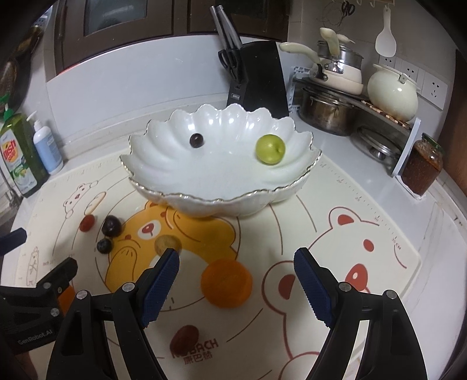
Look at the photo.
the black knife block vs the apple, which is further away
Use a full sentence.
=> Given the black knife block and the apple, the farther one from the lens is the black knife block.
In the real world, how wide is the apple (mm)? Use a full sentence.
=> The width across the apple works out to 49 mm.
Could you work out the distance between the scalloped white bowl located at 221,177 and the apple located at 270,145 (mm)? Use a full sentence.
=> Taking depth into account, the scalloped white bowl located at 221,177 and the apple located at 270,145 are 92 mm apart.
